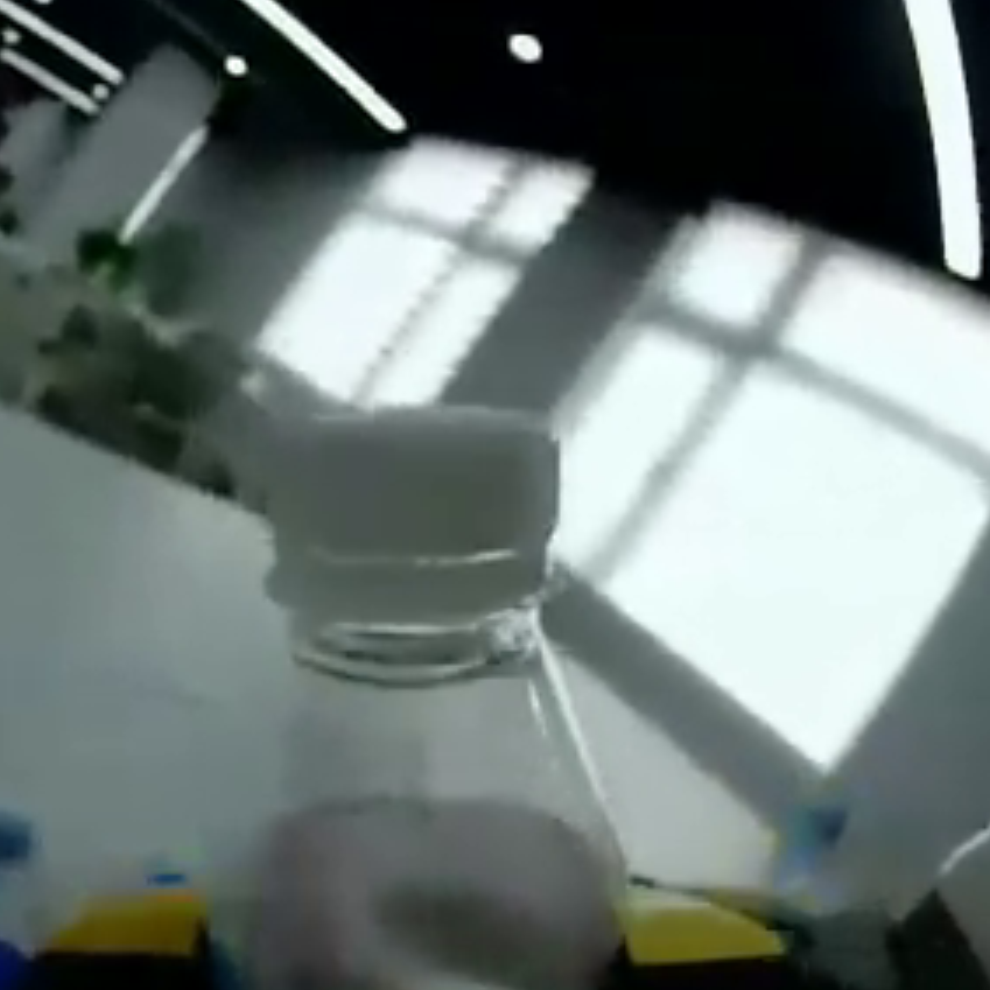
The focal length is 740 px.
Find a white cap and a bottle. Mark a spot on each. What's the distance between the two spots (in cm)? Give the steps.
White cap: pixel (411, 515), depth ≈ 6.6 cm
Bottle: pixel (418, 935), depth ≈ 7.5 cm
Difference across the image ≈ 4.5 cm
Depth difference = 7.5 - 6.6 = 0.9 cm
Total distance = sqrt(difference across the image^2 + depth difference^2) = sqrt(4.5^2 + 0.9^2) = 4.6 cm
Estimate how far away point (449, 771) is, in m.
0.07
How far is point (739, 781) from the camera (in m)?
2.23
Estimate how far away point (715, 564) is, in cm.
251.2
